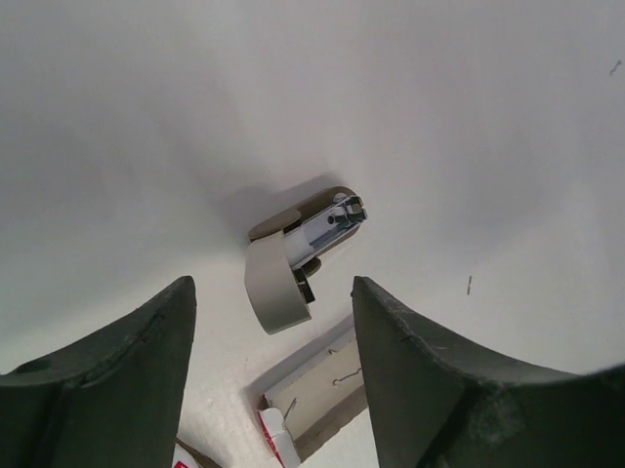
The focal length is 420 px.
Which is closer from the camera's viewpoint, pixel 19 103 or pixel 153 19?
pixel 19 103

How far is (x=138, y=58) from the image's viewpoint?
6.69 inches

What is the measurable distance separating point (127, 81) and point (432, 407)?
16.3cm

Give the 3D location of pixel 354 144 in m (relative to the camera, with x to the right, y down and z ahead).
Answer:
(0.022, -0.048, 0.230)

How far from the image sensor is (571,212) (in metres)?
0.343

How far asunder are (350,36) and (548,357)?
271 mm

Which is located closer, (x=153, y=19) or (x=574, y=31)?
(x=153, y=19)

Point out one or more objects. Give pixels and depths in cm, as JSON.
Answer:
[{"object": "stapler", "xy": [300, 255], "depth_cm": 18.8}]

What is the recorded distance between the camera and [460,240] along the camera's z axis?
27.5cm

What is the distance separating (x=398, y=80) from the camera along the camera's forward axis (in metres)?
0.247

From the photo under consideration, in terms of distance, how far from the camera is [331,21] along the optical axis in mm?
222

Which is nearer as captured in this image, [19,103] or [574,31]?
[19,103]

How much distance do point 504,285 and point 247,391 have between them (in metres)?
0.195

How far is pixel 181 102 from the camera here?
18.0 cm

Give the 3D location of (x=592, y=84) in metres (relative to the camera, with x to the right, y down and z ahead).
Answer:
(0.227, -0.122, 0.359)

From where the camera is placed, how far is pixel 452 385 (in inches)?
2.56

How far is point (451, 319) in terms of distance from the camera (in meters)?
0.270

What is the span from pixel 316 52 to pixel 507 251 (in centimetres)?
18.7
